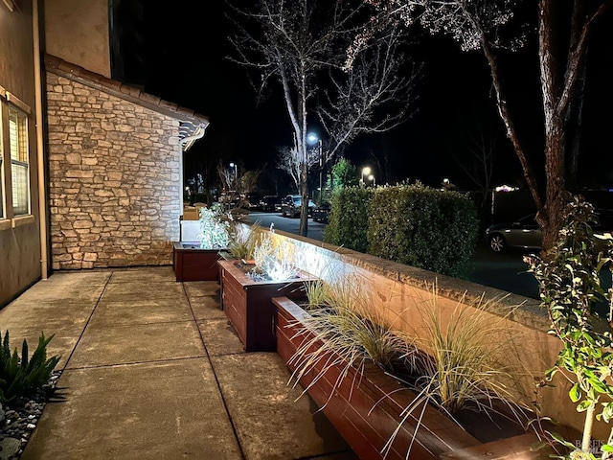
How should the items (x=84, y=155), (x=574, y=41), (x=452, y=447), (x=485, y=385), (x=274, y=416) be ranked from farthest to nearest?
(x=84, y=155) → (x=574, y=41) → (x=274, y=416) → (x=485, y=385) → (x=452, y=447)

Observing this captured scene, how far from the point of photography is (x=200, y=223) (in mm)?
8953

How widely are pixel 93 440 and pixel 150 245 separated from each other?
268 inches

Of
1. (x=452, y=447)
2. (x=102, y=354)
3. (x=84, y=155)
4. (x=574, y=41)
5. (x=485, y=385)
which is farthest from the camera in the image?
(x=84, y=155)

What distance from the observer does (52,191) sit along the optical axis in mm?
8539

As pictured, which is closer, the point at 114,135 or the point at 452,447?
the point at 452,447

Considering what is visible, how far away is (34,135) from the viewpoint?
7477mm

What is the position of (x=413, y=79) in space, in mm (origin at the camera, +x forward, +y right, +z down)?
(12188, 2963, -4185)

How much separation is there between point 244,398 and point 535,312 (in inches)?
85.3

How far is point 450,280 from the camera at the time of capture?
3.31m

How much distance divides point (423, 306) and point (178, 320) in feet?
11.2

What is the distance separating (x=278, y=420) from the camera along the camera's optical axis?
307cm

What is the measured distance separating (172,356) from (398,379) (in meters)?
2.53

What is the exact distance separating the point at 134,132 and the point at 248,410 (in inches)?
291

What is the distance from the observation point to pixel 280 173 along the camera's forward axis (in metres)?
47.5

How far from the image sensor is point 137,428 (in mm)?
2947

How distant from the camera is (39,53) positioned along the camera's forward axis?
7.81m

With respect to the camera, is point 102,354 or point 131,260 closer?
point 102,354

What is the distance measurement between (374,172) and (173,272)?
89.5 feet

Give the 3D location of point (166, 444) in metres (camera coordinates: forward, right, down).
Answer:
(2.77, -0.88, 1.35)

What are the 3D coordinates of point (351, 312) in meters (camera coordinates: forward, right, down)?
(3.18, 0.33, 0.60)

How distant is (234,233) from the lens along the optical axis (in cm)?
782

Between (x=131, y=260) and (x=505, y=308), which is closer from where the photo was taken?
(x=505, y=308)
